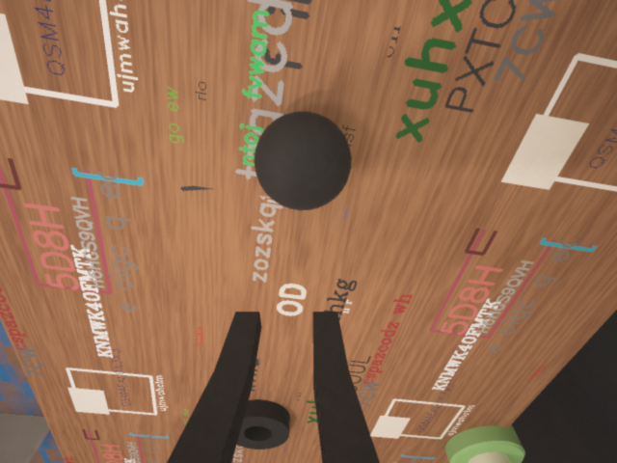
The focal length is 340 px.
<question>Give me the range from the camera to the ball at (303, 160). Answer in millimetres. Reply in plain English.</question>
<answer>Roughly 170 mm.</answer>
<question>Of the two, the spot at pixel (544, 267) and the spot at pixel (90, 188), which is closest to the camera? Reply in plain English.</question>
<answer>Pretty sure it's the spot at pixel (90, 188).</answer>
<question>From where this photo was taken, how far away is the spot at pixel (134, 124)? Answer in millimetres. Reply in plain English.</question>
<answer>I'd say 214 mm.</answer>
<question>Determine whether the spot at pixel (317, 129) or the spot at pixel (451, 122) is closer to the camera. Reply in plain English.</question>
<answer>The spot at pixel (317, 129) is closer to the camera.</answer>
